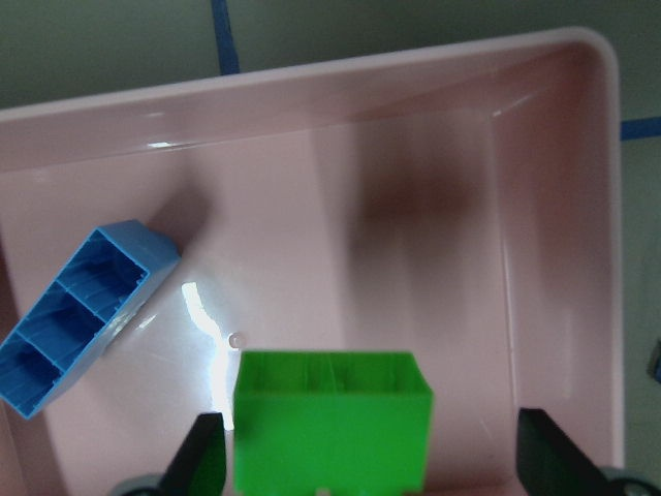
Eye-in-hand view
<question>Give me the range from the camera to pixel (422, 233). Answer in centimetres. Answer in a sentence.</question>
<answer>Looking through the camera, pixel (422, 233) is about 26.3 centimetres away.</answer>
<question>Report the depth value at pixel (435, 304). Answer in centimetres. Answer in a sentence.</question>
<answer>Measured from the camera, pixel (435, 304) is 26.9 centimetres away.</answer>
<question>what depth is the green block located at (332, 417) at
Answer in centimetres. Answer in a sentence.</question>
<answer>Measured from the camera, the green block located at (332, 417) is 14.4 centimetres away.</answer>
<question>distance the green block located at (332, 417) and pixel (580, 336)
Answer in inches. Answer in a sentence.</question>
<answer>The vector from the green block located at (332, 417) to pixel (580, 336) has a length of 4.5 inches.</answer>
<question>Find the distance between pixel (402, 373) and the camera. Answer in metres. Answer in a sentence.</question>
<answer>Pixel (402, 373) lies at roughly 0.152 metres from the camera.</answer>
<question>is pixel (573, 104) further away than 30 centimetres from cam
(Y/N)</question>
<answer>N</answer>
